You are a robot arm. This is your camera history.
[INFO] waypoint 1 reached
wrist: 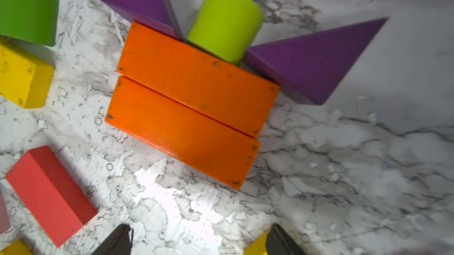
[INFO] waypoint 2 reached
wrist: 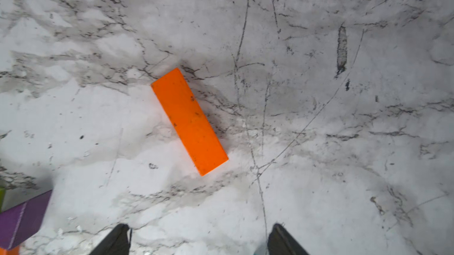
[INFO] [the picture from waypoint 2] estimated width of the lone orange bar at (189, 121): 1.1 inches
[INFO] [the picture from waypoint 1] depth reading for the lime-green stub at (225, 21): 4.0 inches
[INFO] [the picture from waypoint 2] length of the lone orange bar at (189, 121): 3.5 inches
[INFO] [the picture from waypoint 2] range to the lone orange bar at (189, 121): 6.9 inches
